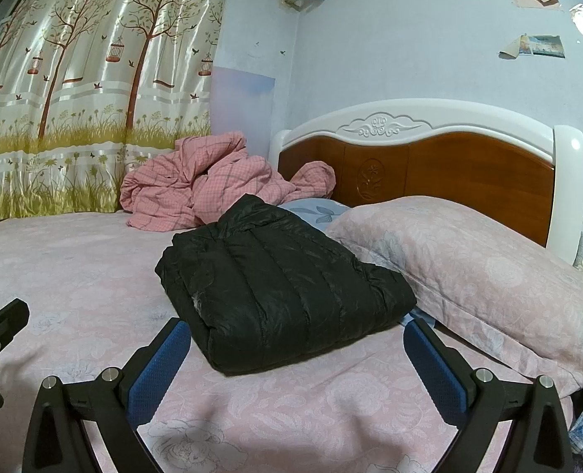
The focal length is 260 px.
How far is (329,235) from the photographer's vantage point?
1.700 feet

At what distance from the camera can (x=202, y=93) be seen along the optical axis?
116.2 cm

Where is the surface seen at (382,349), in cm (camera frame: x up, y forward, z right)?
(-14.3, 28.9, 11.5)

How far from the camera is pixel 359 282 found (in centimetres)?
31.6

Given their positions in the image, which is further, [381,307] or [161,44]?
[161,44]

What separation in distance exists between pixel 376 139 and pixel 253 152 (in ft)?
2.518

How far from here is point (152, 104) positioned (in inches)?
40.00

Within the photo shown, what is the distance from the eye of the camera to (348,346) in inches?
11.83

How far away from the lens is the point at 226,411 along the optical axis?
184 mm

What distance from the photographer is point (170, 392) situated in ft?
0.627

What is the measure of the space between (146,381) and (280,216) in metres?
0.367

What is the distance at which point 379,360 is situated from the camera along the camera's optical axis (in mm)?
267

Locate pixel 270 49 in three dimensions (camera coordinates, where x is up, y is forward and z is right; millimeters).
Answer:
(1188, 1307, -140)

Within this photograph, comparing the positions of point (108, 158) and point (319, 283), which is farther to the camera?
point (108, 158)

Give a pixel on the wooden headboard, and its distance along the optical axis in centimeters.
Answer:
(444, 169), 66.5 centimeters

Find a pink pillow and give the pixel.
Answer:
(486, 281)

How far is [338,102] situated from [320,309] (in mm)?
1116

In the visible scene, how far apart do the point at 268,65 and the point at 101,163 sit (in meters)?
1.103

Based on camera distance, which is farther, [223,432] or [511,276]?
[511,276]
